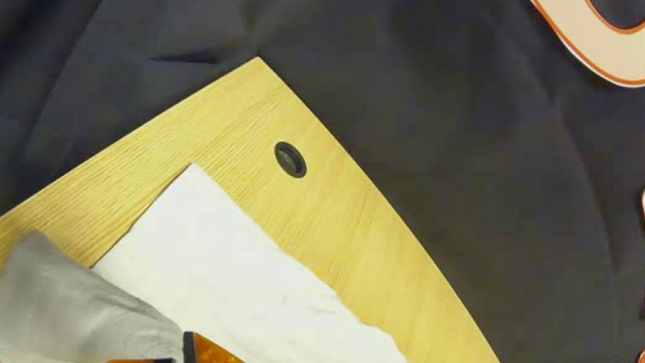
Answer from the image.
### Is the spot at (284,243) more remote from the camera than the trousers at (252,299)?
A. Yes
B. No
A.

